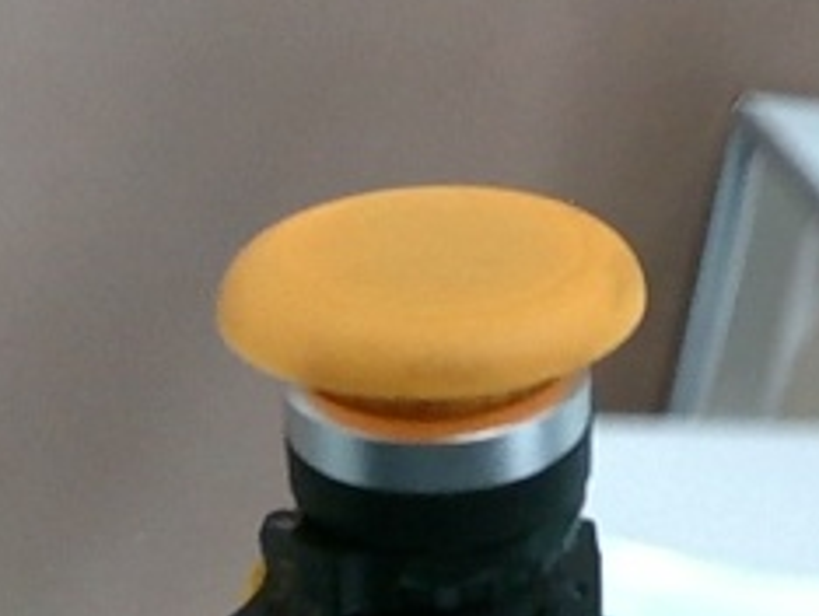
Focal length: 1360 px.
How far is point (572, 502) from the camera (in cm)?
13.5
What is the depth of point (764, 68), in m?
0.50
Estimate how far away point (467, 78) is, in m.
0.49
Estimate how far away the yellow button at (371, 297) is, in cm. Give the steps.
Actual size ~ 4.1 cm
Endpoints: (218, 297), (642, 297)
Size in the image = 642 - 218 = 424 px
Distance = focal length * actual size / size in the image = 1360 * 4.1 / 424 = 13.2 cm
